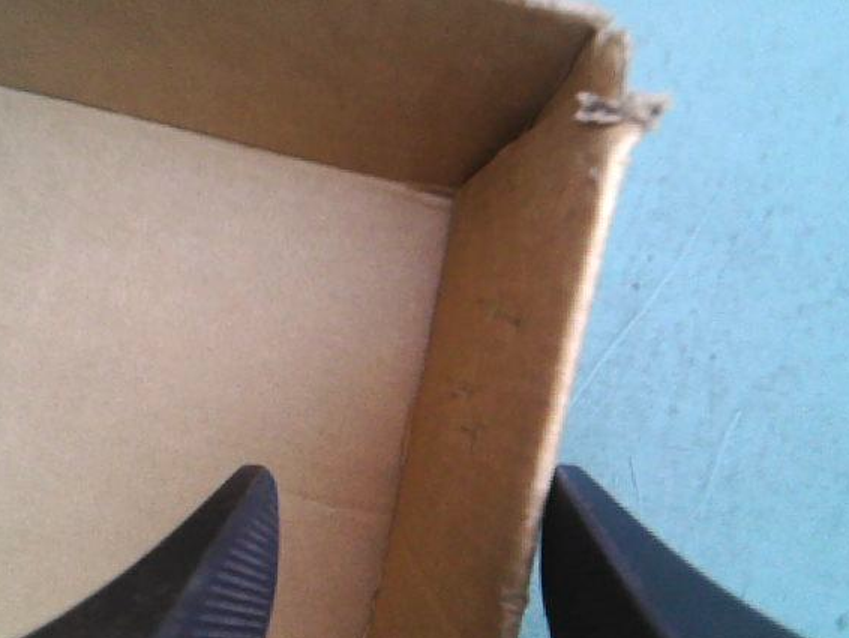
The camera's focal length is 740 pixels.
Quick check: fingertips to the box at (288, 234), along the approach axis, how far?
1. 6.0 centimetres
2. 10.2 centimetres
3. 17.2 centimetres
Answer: 2. 10.2 centimetres
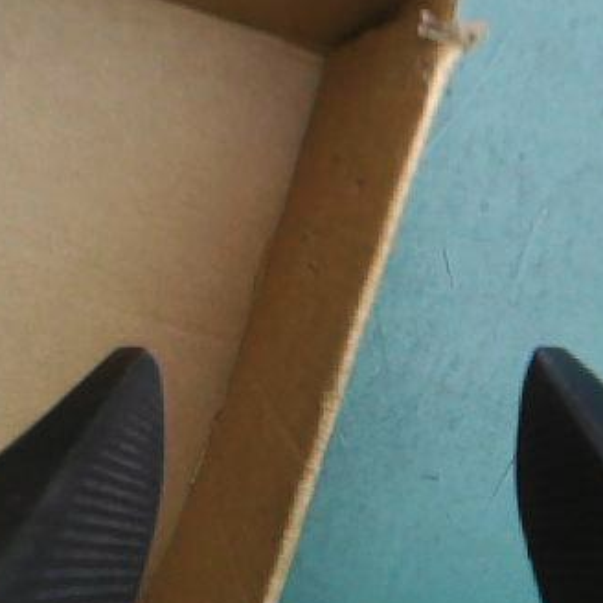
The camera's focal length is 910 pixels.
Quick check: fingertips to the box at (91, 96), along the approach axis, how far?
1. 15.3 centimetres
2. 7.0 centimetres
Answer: 1. 15.3 centimetres
